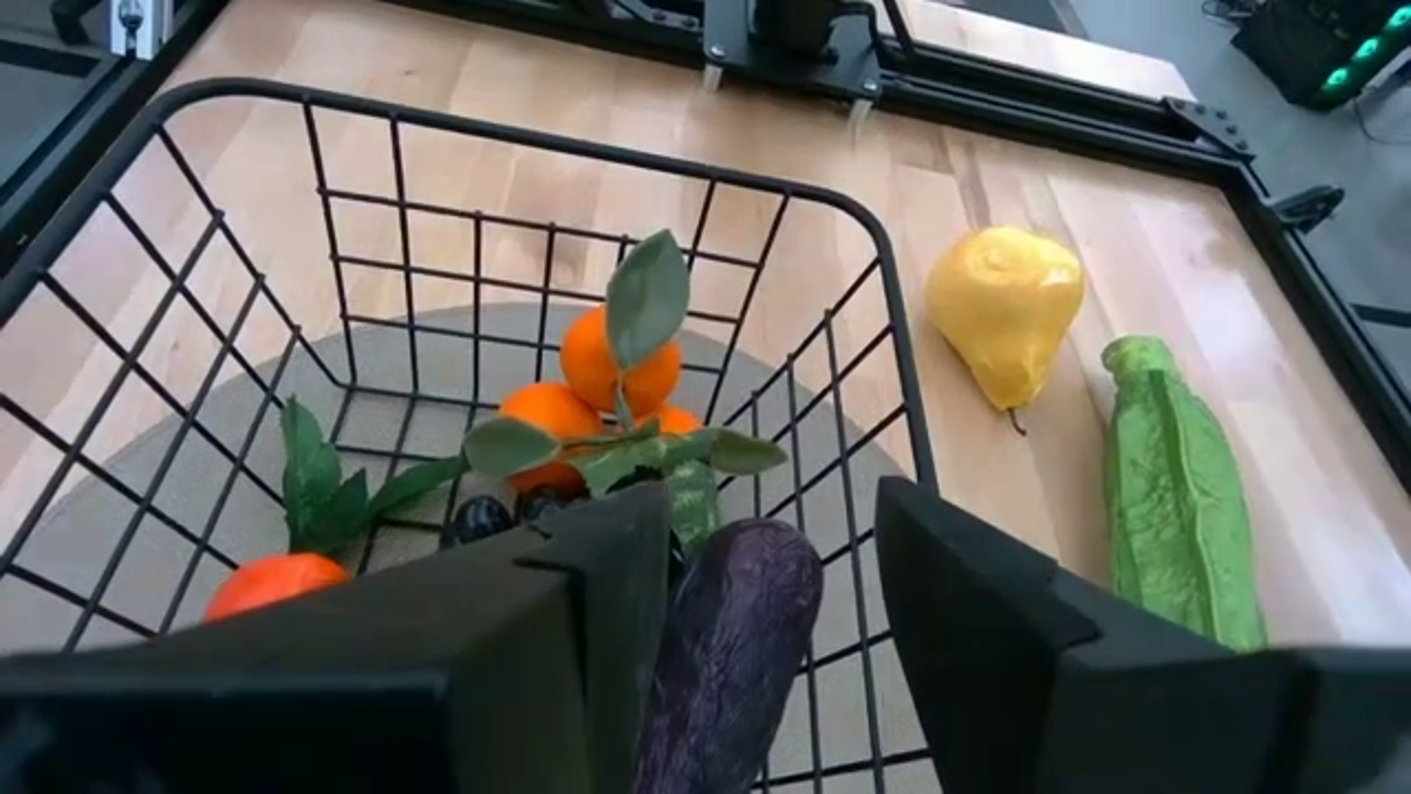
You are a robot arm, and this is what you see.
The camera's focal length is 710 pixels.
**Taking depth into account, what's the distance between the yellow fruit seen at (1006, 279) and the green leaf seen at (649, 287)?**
0.200 m

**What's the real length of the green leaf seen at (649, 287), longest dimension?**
0.040 m

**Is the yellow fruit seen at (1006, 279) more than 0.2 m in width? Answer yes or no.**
no

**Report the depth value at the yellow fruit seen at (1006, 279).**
0.346 m

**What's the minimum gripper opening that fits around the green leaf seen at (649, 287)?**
0.028 m

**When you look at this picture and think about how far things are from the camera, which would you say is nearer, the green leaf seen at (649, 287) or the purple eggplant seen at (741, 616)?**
the purple eggplant

